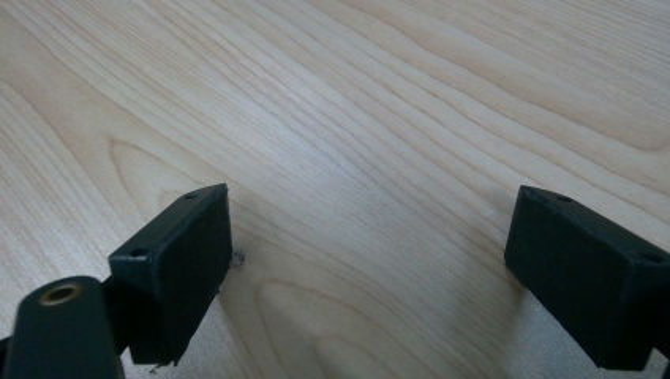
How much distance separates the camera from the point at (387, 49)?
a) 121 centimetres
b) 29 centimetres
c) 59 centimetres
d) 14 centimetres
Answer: d) 14 centimetres
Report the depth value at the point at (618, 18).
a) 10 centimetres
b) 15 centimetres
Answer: b) 15 centimetres
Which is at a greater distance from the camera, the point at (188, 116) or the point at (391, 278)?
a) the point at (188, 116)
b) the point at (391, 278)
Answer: a) the point at (188, 116)
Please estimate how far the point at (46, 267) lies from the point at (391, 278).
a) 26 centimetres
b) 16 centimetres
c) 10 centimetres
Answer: c) 10 centimetres
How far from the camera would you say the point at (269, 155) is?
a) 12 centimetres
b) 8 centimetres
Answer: a) 12 centimetres
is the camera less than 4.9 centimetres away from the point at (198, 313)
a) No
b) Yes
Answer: a) No
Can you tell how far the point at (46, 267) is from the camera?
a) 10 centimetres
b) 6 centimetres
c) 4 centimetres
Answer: a) 10 centimetres
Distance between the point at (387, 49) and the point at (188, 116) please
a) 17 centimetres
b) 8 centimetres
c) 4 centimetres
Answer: b) 8 centimetres
